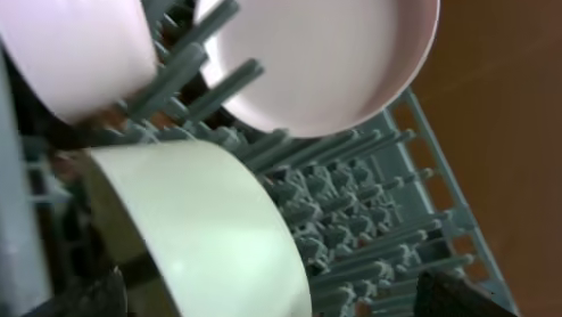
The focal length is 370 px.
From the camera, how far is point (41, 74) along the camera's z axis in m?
0.136

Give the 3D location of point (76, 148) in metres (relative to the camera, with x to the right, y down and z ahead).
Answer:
(-0.122, -0.006, 0.216)

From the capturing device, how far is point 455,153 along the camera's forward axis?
0.661 meters

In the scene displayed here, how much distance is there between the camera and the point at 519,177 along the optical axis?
0.606 meters

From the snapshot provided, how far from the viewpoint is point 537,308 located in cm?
59.3

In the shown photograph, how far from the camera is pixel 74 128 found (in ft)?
0.712

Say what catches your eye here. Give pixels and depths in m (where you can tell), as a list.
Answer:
- grey dishwasher rack (387, 232): 0.456 m
- white bowl (206, 245)

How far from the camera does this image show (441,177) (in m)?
0.477

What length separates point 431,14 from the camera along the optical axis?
244 millimetres

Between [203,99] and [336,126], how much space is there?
4.06 inches

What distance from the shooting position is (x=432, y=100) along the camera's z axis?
0.678 meters

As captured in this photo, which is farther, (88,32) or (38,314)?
(88,32)

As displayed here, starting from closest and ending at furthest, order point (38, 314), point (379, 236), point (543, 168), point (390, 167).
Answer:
point (38, 314), point (379, 236), point (390, 167), point (543, 168)

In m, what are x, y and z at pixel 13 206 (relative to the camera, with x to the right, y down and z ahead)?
(-0.074, 0.013, 0.099)

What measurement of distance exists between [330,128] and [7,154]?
0.657 feet

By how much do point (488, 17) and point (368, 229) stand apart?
45.0cm

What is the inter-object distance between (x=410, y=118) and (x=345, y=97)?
0.261 meters

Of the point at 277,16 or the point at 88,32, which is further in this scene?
the point at 277,16
